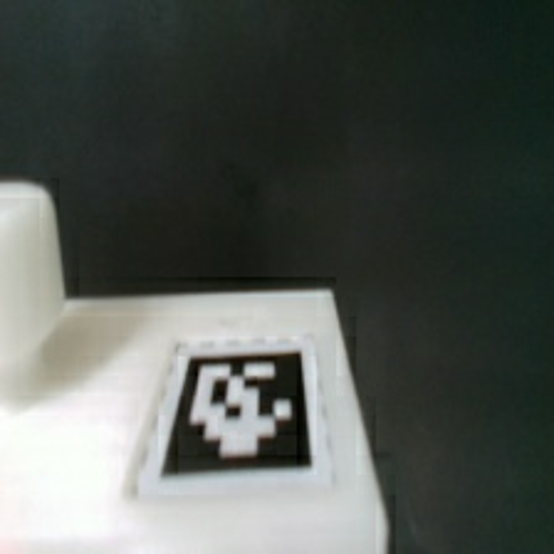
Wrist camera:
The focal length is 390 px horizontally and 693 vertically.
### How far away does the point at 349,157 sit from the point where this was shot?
The depth is 12.7 centimetres.

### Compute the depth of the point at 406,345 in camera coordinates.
It's 13.8 centimetres away.

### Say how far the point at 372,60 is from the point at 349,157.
It's about 1.8 centimetres.

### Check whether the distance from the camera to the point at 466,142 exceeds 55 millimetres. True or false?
True.

